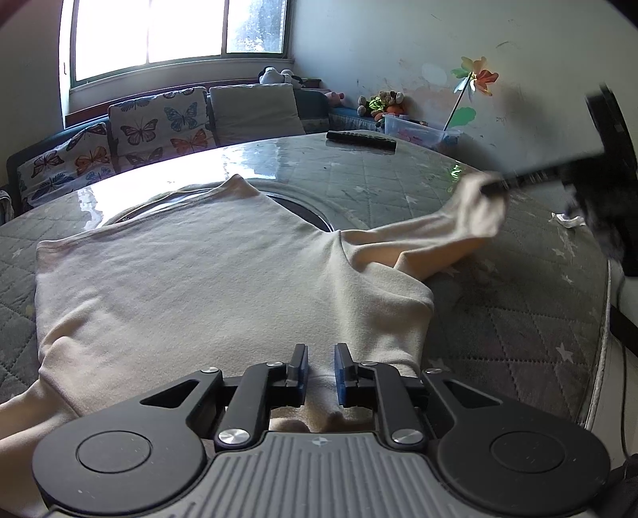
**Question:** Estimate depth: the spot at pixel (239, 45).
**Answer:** About 204.9cm.

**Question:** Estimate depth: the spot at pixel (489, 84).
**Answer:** About 115.7cm.

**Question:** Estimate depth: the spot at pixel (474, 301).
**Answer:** About 23.2cm.

